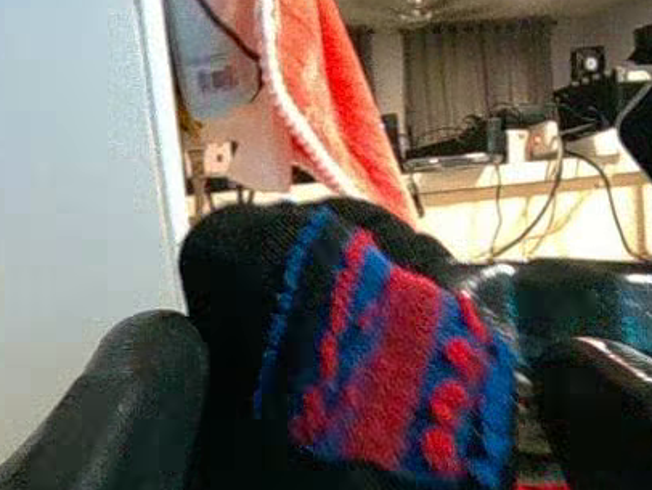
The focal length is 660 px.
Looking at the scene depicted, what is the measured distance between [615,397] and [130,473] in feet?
0.199

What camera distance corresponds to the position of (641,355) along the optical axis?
0.090 metres

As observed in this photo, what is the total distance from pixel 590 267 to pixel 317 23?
1.112 feet

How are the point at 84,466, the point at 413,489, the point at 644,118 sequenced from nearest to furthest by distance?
the point at 84,466, the point at 413,489, the point at 644,118

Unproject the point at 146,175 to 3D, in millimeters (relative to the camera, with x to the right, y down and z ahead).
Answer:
(-86, -33, 317)

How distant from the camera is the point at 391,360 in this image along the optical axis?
92 millimetres

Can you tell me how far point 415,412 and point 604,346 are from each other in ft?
0.101

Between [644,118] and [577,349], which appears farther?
[644,118]

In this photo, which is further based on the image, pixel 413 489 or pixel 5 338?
pixel 5 338

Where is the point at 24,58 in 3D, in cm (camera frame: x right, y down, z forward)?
(-13.6, -8.4, 30.0)

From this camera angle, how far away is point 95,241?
310mm

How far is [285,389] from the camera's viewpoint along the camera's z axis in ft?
0.306

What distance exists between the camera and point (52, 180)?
304mm

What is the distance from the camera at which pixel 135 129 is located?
315mm

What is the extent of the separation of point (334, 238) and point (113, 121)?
245 millimetres

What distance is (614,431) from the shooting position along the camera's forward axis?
8.3 centimetres

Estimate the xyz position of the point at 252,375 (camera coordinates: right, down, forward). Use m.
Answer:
(-0.011, 0.019, 0.096)

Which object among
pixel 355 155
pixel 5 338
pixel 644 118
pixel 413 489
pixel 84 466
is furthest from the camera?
pixel 355 155

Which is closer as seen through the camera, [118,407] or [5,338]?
[118,407]

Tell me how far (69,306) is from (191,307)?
0.226 meters

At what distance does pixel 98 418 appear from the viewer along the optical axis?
0.068 m

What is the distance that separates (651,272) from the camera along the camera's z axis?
12.3cm
